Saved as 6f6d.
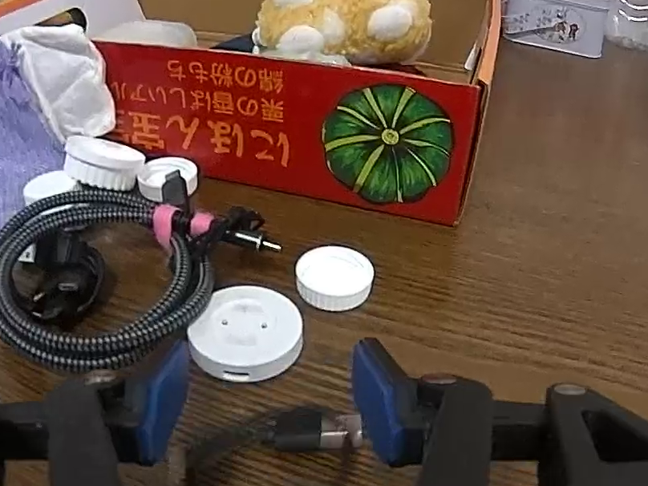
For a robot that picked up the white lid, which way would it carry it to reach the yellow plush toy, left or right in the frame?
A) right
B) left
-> A
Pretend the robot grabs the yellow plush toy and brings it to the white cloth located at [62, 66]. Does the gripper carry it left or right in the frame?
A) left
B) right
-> A
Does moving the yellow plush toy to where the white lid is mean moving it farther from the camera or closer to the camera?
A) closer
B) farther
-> A
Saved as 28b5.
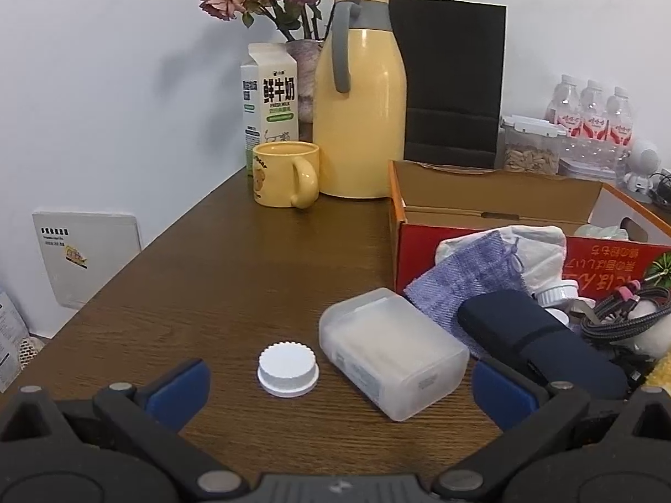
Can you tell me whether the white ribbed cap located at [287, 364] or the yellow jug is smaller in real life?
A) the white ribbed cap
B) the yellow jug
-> A
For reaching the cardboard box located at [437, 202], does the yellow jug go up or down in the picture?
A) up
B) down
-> B
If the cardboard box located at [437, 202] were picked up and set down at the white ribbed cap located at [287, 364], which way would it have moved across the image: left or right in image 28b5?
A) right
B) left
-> B
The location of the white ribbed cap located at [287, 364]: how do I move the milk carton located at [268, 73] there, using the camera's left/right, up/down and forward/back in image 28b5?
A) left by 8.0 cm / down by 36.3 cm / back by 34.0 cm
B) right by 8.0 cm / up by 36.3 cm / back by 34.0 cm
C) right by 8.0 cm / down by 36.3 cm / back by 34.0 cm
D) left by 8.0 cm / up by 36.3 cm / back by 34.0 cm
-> C
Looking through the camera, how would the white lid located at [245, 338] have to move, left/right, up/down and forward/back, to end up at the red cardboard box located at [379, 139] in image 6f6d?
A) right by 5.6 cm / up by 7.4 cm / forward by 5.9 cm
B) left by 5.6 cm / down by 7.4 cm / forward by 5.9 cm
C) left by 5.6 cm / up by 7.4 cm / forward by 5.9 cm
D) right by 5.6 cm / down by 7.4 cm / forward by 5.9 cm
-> A
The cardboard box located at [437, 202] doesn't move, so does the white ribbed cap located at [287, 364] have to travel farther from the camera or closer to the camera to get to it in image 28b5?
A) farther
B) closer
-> A
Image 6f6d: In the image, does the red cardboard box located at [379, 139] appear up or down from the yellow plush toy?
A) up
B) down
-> B
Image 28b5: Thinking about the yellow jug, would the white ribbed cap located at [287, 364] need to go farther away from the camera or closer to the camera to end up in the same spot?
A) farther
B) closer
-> A
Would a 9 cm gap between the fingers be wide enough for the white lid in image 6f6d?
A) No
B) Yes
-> B
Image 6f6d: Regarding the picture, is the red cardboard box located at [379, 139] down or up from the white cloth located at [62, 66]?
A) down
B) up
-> A
